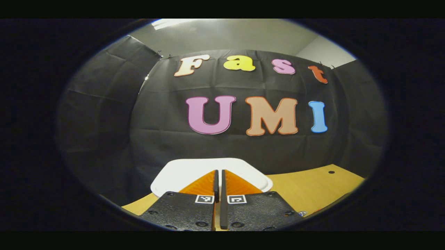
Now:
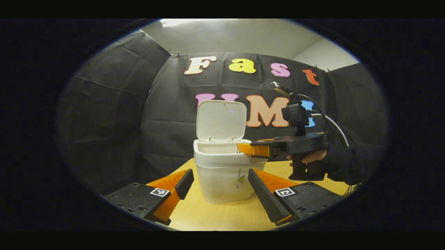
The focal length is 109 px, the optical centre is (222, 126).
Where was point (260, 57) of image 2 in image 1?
[259, 53]
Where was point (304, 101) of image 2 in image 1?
[313, 102]
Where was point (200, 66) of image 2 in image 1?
[191, 67]
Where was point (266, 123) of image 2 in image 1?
[271, 131]
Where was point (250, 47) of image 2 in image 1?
[248, 44]
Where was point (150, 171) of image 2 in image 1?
[144, 181]
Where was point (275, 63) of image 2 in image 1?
[277, 59]
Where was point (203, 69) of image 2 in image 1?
[195, 70]
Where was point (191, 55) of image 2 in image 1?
[183, 55]
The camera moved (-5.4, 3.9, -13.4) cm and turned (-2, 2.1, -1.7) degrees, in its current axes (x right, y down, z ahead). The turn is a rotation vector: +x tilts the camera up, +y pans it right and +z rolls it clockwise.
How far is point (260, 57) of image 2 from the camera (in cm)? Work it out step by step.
Same point in image 1: (259, 53)
Lens distortion: too large to triangulate
Estimated depth ≈ 82.7 cm
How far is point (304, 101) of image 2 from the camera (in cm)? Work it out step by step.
Same point in image 1: (313, 102)
Lens distortion: too large to triangulate
Estimated depth ≈ 70.1 cm
